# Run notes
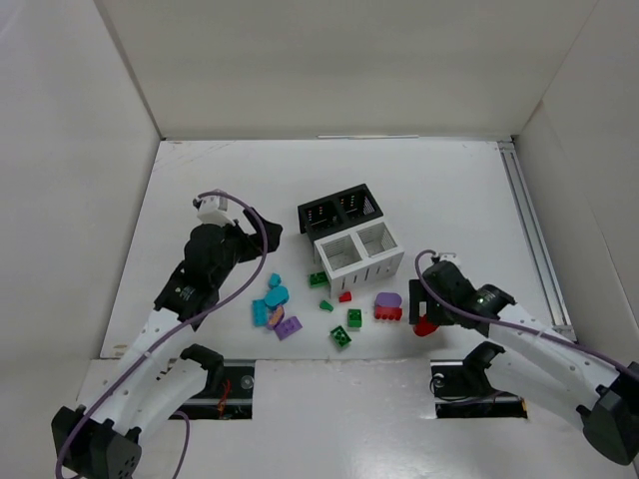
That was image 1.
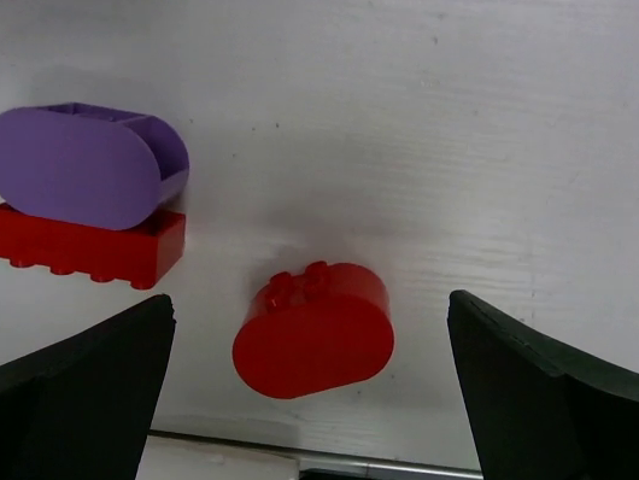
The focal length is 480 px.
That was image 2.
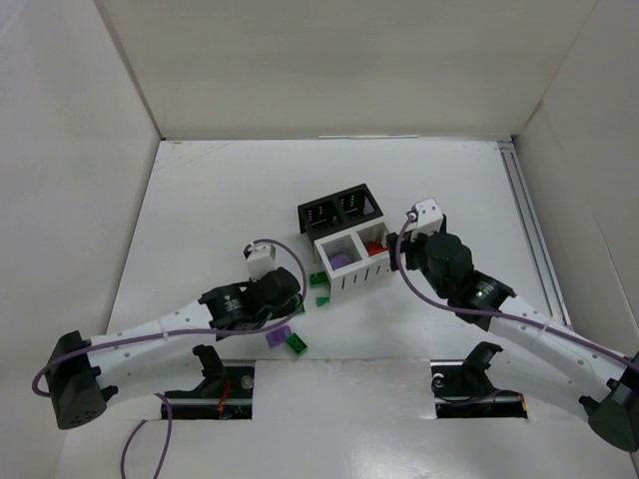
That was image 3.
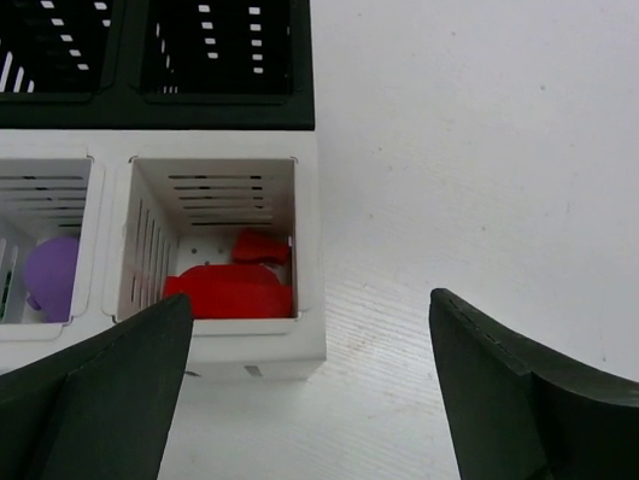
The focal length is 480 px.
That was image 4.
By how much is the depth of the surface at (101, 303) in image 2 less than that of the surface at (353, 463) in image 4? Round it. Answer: 8cm
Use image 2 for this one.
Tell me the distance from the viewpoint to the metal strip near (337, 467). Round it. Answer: 25cm
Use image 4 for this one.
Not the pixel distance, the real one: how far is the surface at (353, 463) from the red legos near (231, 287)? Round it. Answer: 15cm
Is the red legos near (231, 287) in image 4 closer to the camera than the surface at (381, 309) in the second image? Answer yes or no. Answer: No
